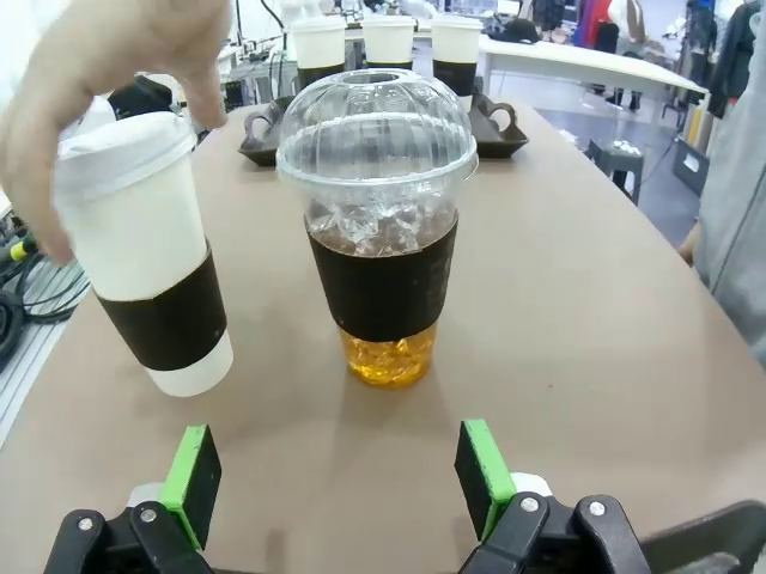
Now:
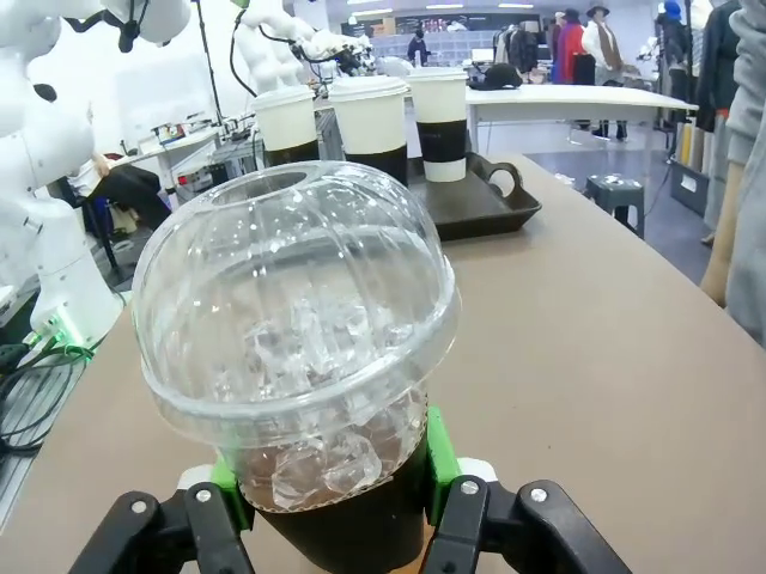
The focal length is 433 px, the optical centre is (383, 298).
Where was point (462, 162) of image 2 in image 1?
[469, 98]
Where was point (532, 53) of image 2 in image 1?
[557, 13]
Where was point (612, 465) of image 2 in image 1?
[552, 322]
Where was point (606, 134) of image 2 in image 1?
[619, 103]
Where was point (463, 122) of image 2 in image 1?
[474, 65]
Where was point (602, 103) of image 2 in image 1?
[617, 71]
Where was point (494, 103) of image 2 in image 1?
[509, 54]
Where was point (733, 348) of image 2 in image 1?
[670, 270]
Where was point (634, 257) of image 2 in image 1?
[602, 193]
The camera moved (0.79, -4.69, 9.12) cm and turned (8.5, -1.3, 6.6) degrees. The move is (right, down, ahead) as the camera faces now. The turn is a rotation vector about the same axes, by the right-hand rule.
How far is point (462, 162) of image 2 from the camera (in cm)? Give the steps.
Match in image 1: (469, 98)
Lens distortion: too large to triangulate
Estimated depth ≈ 62.0 cm
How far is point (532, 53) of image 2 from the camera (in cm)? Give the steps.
Match in image 1: (557, 13)
Lens distortion: too large to triangulate
Estimated depth ≈ 559.3 cm
